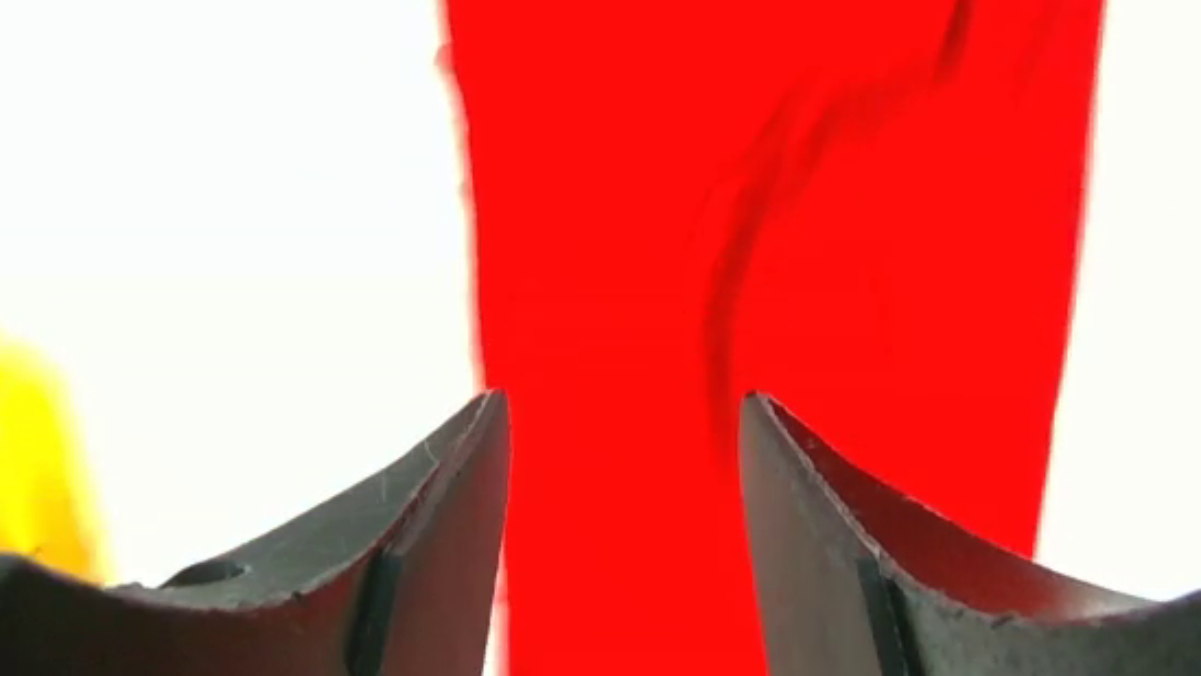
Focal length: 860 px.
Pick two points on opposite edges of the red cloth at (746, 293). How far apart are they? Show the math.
Real size ≈ 20.1 cm
Edges: (480, 293), (1070, 293)
Size in pixels = 1070 - 480 = 590 px
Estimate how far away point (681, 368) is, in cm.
28.8
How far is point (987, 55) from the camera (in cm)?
21.8
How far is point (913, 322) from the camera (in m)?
0.244
